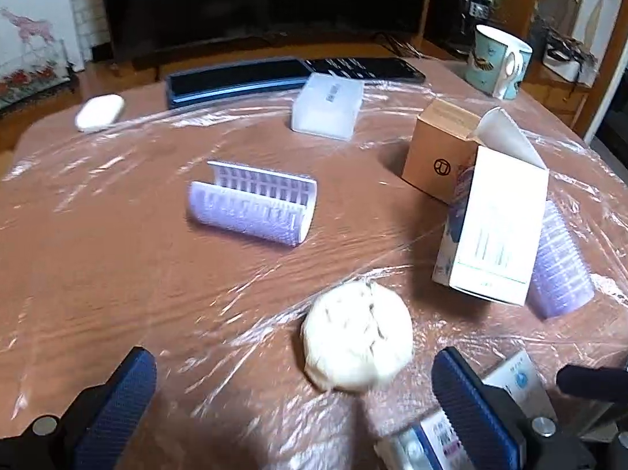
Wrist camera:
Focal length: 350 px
After the mug and the crumpled white paper ball trade places, the crumpled white paper ball ends up on which side of where it started in the image, right or left?
1. right
2. left
Answer: 1. right
If this photo were mirrored top-to-bottom, would the mug appear on the right or left of the crumpled white paper ball?
1. left
2. right
Answer: 2. right
Turn the image a quarter turn counterclockwise. Which of the mug or the crumpled white paper ball would then be further left?
1. the mug
2. the crumpled white paper ball
Answer: 1. the mug
If a cord tied at the lens exactly reached the crumpled white paper ball, would it be too short for the mug?
1. no
2. yes
Answer: 2. yes
